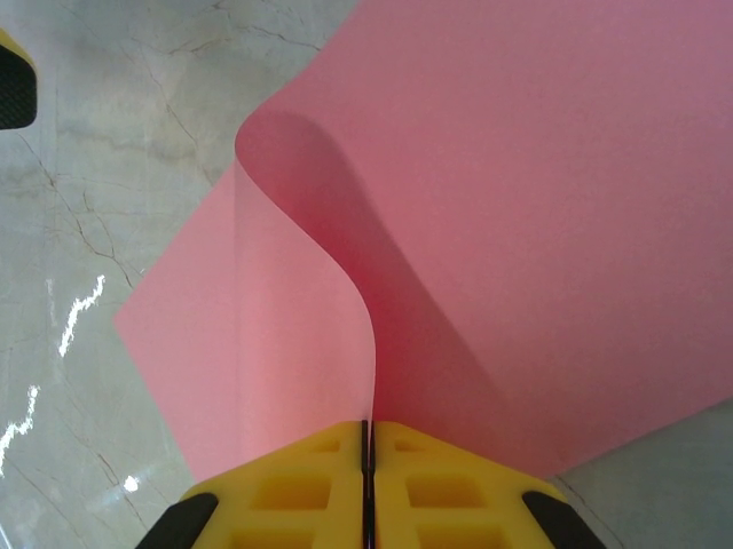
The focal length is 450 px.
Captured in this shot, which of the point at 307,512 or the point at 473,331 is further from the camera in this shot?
the point at 473,331

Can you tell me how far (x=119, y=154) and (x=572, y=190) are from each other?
0.409ft

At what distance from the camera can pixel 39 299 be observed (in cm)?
16.5

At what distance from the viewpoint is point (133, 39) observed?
12.6cm

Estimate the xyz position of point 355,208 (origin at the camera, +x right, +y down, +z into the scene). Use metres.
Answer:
(-0.001, -0.014, 0.096)

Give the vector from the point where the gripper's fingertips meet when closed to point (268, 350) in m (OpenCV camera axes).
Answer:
(-0.025, -0.016, 0.020)

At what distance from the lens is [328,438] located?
81 mm

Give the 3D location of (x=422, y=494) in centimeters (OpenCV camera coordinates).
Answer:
(1.0, 3.4, 7.0)

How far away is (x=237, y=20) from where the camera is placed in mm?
107

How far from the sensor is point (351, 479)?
0.07 m

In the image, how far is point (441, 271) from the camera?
0.291 ft

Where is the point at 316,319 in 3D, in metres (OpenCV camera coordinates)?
(-0.010, 0.010, 0.104)

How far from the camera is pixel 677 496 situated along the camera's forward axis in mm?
73

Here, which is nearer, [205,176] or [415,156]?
[415,156]

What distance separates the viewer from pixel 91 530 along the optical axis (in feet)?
0.54

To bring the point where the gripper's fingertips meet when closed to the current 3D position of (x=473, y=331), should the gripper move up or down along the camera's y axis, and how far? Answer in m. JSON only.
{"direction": "up", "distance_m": 0.024}

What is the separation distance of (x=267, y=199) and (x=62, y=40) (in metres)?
0.10

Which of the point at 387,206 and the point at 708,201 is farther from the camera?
the point at 387,206

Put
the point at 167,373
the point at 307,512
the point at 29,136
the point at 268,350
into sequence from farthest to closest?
the point at 29,136
the point at 167,373
the point at 268,350
the point at 307,512

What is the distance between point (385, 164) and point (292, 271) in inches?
1.31

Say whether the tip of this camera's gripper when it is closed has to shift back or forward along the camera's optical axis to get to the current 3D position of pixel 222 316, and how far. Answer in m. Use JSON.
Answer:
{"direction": "forward", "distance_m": 0.027}

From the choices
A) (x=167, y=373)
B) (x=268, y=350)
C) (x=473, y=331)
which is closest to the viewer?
(x=473, y=331)

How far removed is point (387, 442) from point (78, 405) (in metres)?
0.14

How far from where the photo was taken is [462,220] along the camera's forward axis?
0.09m

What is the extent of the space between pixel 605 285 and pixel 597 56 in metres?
0.04

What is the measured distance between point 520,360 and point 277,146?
0.07 metres

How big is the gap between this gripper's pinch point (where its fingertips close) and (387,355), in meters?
0.02
